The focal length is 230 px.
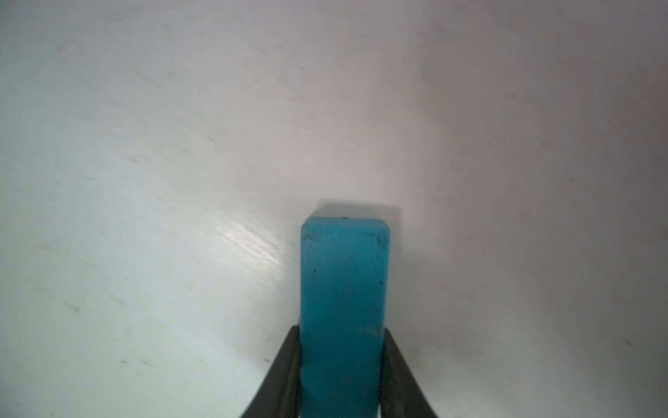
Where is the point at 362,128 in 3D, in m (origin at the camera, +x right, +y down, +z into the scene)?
(0.009, -0.026, 0.083)

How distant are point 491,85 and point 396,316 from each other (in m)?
0.086

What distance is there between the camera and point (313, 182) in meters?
0.085

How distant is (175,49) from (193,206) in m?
0.049

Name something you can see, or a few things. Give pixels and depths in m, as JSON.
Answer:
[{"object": "blue bar", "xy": [345, 289], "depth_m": 0.078}]

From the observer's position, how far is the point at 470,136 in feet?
0.274

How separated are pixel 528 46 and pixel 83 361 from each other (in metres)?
0.201

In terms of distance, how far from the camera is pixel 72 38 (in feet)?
0.254

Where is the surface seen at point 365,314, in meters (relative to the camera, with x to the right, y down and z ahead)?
(0.010, 0.033, 0.079)

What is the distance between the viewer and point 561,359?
9.6 centimetres

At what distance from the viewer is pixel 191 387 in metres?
0.098

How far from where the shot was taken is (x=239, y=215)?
8.6 centimetres

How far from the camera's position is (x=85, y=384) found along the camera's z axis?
97 millimetres

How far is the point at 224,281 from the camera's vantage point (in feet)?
0.297

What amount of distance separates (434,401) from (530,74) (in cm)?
12.4
